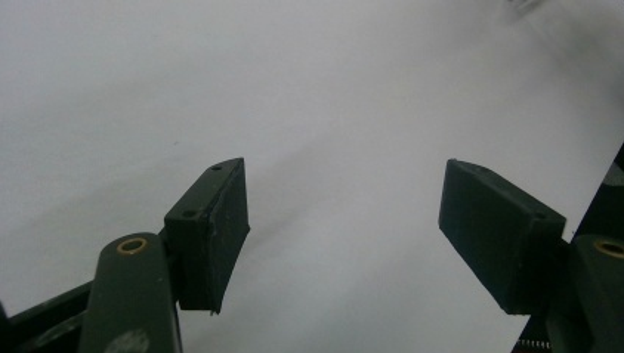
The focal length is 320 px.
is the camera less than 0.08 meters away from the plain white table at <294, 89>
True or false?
false
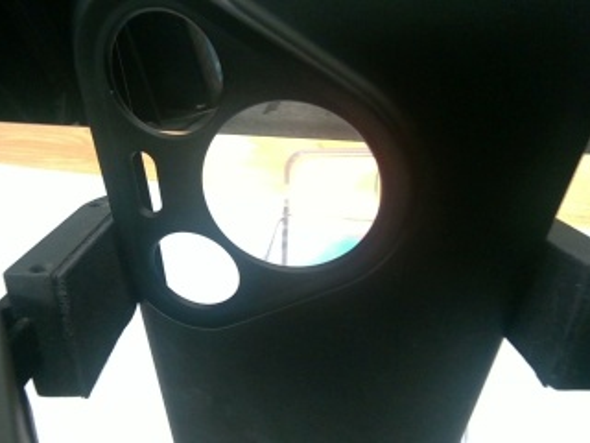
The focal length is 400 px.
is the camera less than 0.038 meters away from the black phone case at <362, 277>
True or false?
false
